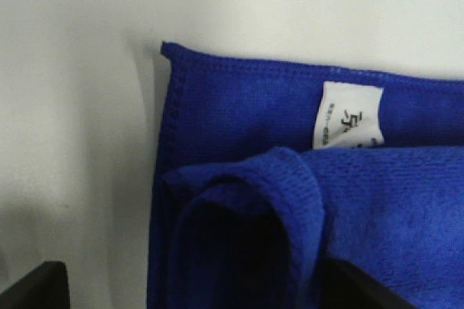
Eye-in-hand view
Operator: Which direction, right or left, would you tug the white tag @ (348, 114) to get it farther from the middle of the image?
Robot: right
Operator: If the hand sits mid-frame, which side of it, right or left, has less room to spare because of the white tag @ (348, 114)?
Robot: right
